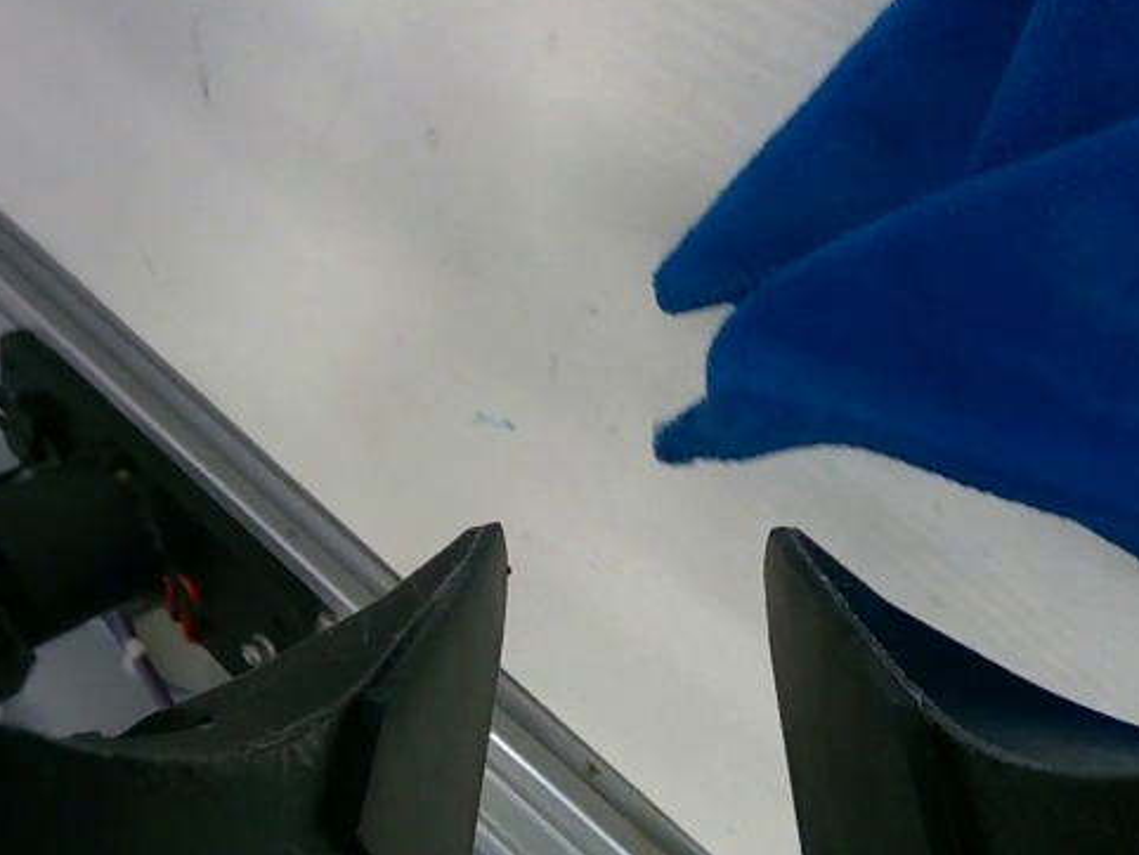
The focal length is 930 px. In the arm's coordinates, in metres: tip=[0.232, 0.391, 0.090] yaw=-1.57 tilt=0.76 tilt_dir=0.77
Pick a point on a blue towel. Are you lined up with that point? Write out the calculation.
Blue towel: at (1052, 258)
Spot straight below the gripper: (827, 417)
Gap right in the image ≈ 0.045 m
Gap up in the image ≈ 0.042 m
Image right, in the arm's axes = (cos(yaw), sin(yaw)) = (cos(-1.57), sin(-1.57)) = (0.001, -1.000)
Image up, in the arm's axes = (-sin(yaw), cos(yaw)) = (1.000, 0.001)
Move = gap right × image right + gap up × image up = 0.045 × (0.001, -1.000) + 0.042 × (1.000, 0.001) = (0.042, -0.045) m
Target = tip + move = (0.232, 0.391) + (0.042, -0.045) = (0.274, 0.346) m
Length of the move = √(0.042² + (-0.045)²) = 0.062 m
Lined up (within 0.02 m)? 0.062 ≥ 0.02, so no
